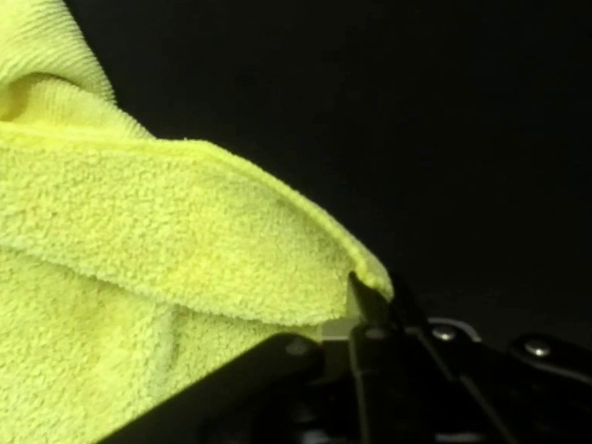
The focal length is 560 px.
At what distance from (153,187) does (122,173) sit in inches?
0.43

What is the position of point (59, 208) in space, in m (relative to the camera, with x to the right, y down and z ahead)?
(-0.079, -0.004, 0.185)

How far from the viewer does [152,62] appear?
0.663 ft

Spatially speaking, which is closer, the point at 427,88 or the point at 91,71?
the point at 91,71

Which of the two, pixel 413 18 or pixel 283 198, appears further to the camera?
pixel 413 18

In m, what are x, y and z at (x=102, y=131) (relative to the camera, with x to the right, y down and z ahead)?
(-0.067, -0.031, 0.193)

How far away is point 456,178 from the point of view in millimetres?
232

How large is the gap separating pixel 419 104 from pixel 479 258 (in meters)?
0.071

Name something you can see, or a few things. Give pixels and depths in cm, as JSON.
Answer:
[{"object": "towel", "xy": [11, 322], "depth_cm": 21.4}]

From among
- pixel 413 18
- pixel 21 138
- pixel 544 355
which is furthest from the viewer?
pixel 413 18

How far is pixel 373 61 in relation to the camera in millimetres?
216

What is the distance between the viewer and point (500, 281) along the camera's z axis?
24.7 centimetres

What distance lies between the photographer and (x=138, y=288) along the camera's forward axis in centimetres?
19.4

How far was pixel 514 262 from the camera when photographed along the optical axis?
24.6 centimetres

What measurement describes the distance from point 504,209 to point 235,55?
0.415ft

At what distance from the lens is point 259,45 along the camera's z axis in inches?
8.15

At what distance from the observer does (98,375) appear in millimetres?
221

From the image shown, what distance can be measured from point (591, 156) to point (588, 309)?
69 millimetres
